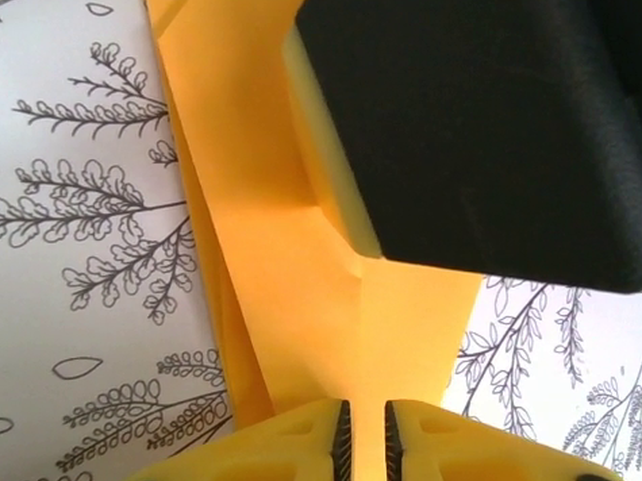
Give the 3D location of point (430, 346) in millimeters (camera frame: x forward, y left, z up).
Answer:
(126, -26, -25)

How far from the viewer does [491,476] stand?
7.1cm

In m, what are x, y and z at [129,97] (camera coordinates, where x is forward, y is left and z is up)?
(0.100, 0.036, 0.027)

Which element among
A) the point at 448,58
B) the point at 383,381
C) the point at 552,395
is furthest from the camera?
the point at 552,395

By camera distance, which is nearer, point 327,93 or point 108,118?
point 327,93

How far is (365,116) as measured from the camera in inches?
2.73

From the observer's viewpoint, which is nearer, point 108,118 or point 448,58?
point 448,58

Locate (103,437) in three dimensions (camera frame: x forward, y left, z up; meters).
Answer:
(0.090, 0.036, -0.032)

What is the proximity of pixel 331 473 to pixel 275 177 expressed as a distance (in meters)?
0.060

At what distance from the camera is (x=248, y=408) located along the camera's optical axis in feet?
0.335

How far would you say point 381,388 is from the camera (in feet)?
0.387

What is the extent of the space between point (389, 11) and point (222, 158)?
52 mm

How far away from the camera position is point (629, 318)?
0.171 meters

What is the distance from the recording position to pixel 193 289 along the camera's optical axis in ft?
0.330

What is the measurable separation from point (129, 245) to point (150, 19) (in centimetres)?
4.4

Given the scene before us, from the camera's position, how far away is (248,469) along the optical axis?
73 millimetres

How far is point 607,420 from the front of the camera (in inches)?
6.19

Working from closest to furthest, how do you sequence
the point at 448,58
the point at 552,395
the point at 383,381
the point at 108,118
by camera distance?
the point at 448,58 < the point at 108,118 < the point at 383,381 < the point at 552,395

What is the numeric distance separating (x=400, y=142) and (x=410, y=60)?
0.033 ft

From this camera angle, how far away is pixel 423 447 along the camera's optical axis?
71 mm

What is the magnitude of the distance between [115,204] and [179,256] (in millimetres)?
14

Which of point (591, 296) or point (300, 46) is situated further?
point (591, 296)

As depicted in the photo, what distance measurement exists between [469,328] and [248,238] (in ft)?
0.210
